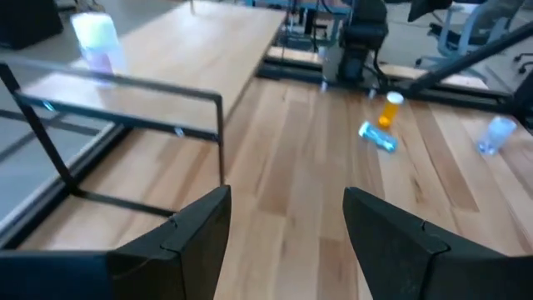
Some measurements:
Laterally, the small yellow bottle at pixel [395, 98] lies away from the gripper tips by 8.4 inches to the right.
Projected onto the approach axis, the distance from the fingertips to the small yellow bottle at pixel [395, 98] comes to 15.1 inches.
